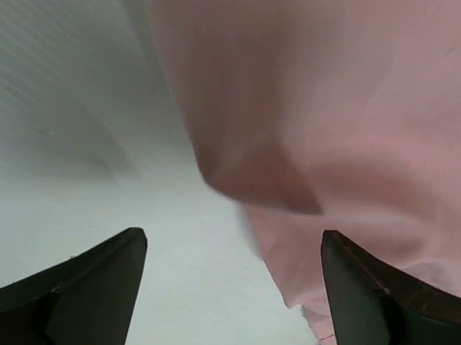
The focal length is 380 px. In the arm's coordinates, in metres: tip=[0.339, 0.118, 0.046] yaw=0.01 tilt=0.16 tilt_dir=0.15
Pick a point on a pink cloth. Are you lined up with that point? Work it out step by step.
Pink cloth: pixel (374, 99)
Spot straight below the gripper: (221, 173)
Error right in the picture ~ 0.063 m
Error up in the picture ~ 0.032 m
Picture right, in the arm's axes = (cos(yaw), sin(yaw)) = (cos(0.01), sin(0.01)) = (1.000, 0.010)
Picture up, in the arm's axes = (-sin(yaw), cos(yaw)) = (-0.010, 1.000)
Move = error right * picture right + error up * picture up = 0.063 * (1.000, 0.010) + 0.032 * (-0.010, 1.000) = (0.063, 0.033) m
Goal = tip + move = (0.339, 0.118) + (0.063, 0.033) = (0.402, 0.151) m
Distance to move = sqrt(0.063**2 + 0.033**2) = 0.071 m
Lined up (within 0.02 m)? 0.071 >= 0.02, so no
